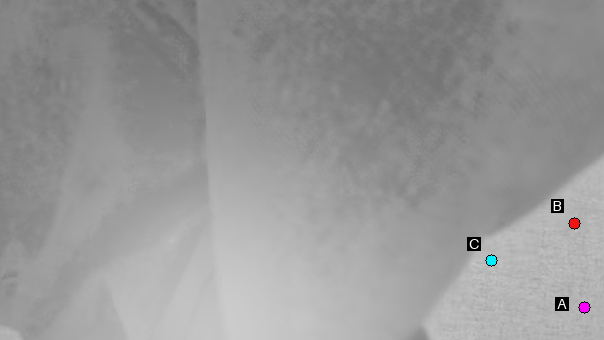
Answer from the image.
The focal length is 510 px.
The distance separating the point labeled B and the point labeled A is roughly 4.2 centimetres.
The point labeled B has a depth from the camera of 27.1 centimetres.
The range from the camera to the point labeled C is 25.9 centimetres.
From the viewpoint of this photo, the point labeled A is 27.4 centimetres away.
